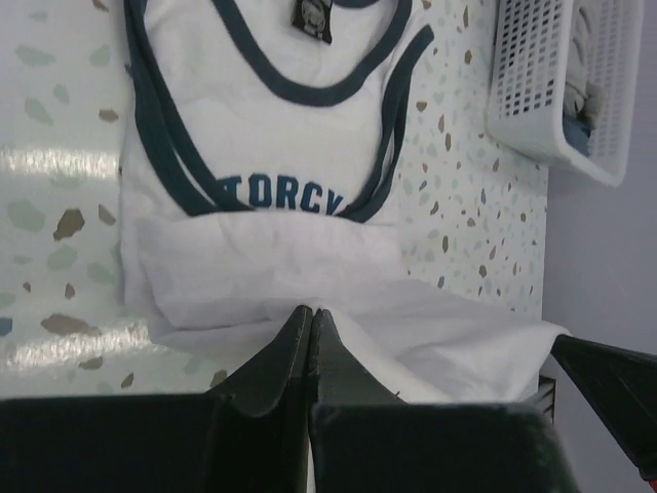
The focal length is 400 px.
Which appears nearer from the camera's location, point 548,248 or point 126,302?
point 126,302

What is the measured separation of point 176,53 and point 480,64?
0.39 meters

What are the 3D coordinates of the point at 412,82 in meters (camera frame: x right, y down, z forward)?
(0.081, -0.175, 0.418)

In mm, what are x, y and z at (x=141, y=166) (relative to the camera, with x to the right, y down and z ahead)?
(-122, -52, 251)

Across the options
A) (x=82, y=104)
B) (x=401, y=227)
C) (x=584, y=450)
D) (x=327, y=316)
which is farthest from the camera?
(x=584, y=450)

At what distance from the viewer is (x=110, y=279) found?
0.24 meters

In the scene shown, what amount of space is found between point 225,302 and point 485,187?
0.40 metres

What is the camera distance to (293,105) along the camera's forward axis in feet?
1.06

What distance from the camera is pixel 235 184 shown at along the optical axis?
29.3 cm

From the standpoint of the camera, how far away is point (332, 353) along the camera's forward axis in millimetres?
98

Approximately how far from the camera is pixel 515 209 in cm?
59.0

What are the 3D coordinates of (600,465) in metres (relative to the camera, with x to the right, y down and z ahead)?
(0.452, 0.368, 0.675)

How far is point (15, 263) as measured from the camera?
0.700 ft

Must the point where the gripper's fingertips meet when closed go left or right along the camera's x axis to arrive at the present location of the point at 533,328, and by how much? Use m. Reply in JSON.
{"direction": "right", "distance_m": 0.138}

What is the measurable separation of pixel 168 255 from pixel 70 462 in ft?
0.80

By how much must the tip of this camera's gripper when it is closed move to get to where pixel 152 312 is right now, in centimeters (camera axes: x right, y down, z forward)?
(-11.1, 1.7, 11.2)

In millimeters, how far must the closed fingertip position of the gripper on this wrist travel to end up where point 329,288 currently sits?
183

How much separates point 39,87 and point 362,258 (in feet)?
0.85

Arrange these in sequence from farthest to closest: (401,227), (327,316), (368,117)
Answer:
(401,227) → (368,117) → (327,316)

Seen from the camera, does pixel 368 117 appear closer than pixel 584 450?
Yes

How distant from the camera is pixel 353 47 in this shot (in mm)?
361

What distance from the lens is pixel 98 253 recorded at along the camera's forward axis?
0.24 meters

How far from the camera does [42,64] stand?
0.21 metres

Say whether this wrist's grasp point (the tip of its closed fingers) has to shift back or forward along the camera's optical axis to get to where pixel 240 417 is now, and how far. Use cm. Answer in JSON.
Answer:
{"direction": "back", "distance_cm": 10.8}

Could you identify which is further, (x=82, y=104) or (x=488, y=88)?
(x=488, y=88)

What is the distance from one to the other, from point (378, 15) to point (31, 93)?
29.8 centimetres

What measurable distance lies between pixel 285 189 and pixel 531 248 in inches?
18.57
